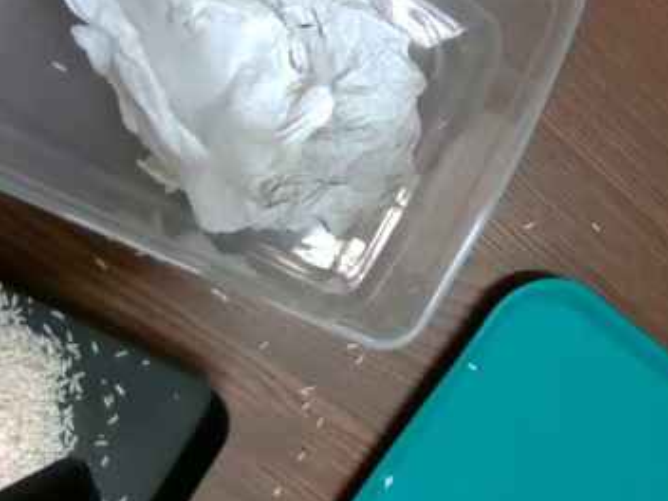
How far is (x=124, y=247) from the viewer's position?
33.9 centimetres

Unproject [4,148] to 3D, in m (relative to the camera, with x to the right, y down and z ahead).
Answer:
(-0.160, -0.049, 0.320)

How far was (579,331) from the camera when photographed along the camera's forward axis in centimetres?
38.5

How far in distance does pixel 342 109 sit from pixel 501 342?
173 millimetres

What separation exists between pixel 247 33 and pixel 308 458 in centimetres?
24.0

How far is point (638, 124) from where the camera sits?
37.7cm

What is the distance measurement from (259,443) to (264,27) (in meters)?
0.23

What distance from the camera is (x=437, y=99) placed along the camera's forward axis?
0.34 meters

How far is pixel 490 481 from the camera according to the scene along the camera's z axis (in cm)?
38.9

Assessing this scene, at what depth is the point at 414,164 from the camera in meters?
0.34

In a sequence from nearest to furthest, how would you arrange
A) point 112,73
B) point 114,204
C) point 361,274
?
point 112,73 < point 114,204 < point 361,274

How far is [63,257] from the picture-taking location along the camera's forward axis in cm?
33.5

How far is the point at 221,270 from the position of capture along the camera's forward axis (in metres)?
0.34

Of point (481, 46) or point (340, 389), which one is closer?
point (481, 46)

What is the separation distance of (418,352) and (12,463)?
230 mm

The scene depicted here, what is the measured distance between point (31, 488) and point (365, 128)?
0.27 meters

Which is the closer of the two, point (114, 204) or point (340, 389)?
point (114, 204)

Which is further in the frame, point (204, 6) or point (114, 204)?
point (114, 204)

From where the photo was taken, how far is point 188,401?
35.0 cm

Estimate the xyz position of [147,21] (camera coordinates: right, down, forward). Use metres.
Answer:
(-0.083, -0.102, 0.290)

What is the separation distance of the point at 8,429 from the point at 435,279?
241 mm

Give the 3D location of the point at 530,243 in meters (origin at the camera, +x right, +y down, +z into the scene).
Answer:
(0.123, -0.004, 0.376)

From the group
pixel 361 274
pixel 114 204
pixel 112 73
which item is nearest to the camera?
pixel 112 73
